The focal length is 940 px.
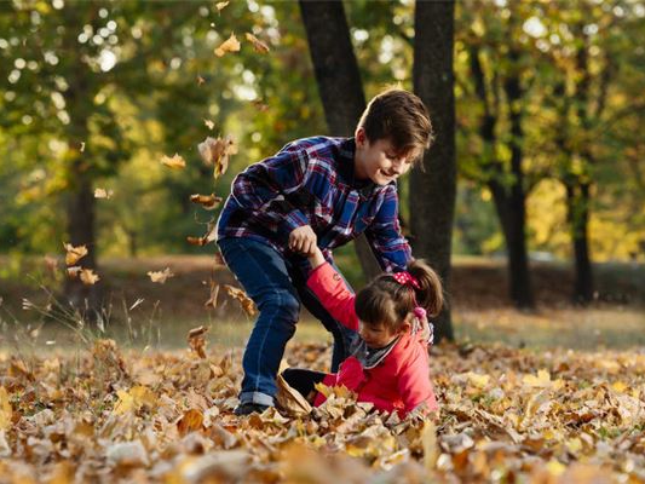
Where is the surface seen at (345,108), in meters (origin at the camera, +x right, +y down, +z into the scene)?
(0.22, -1.25, 8.78)

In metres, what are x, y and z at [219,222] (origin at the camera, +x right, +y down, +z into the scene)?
(-0.53, -0.10, 4.83)

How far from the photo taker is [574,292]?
22676 millimetres

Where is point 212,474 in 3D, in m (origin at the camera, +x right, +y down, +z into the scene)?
(-0.32, 0.67, 2.69)

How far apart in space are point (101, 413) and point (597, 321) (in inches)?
492

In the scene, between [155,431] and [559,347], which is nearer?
[155,431]

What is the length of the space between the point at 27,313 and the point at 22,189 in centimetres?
261

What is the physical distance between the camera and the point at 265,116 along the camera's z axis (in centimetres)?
1464

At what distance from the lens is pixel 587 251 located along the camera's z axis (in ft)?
72.8

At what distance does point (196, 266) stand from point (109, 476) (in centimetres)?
2044

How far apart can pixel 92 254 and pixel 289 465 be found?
14.4 m

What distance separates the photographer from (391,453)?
132 inches

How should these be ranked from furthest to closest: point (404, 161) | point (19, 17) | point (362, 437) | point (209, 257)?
point (209, 257), point (19, 17), point (404, 161), point (362, 437)

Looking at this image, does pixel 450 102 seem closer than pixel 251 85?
Yes

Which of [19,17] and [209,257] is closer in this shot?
[19,17]

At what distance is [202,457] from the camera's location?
2853 millimetres

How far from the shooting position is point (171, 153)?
707 inches

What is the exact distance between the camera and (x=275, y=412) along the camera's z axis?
425 cm

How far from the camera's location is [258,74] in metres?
15.0

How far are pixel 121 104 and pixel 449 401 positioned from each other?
2486cm

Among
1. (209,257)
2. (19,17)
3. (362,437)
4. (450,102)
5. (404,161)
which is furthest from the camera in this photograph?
(209,257)

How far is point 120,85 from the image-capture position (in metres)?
16.0

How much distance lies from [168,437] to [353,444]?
28.2 inches
